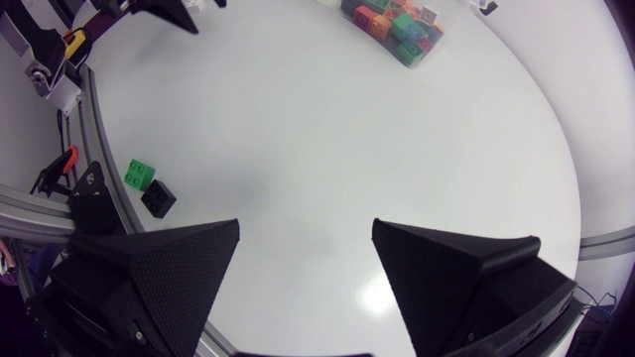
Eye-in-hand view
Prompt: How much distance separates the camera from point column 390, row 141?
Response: 26.4 centimetres.

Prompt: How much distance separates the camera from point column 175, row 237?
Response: 5.8 centimetres.

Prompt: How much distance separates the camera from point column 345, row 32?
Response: 31.3 centimetres.

